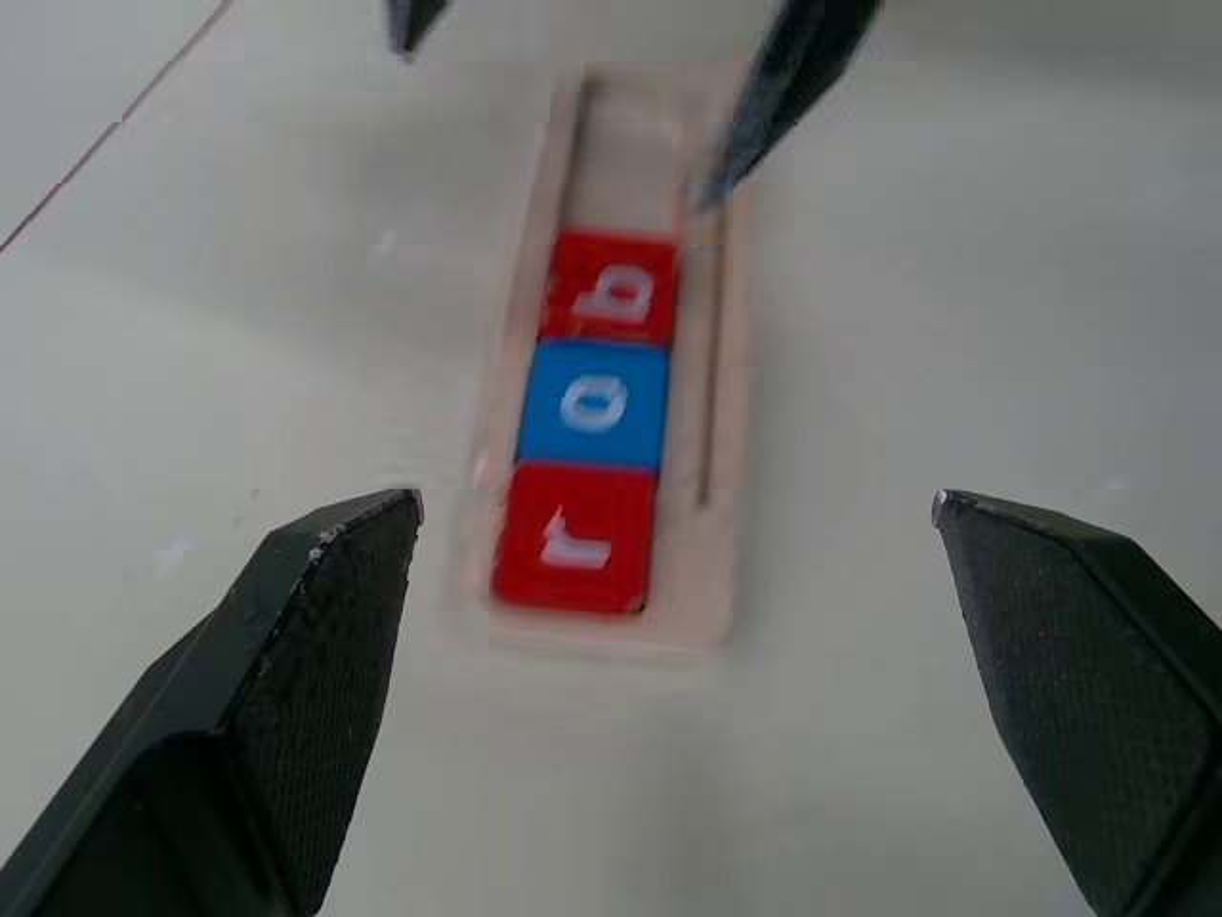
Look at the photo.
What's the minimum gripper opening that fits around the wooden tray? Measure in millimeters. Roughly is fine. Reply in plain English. Maybe 61 mm.
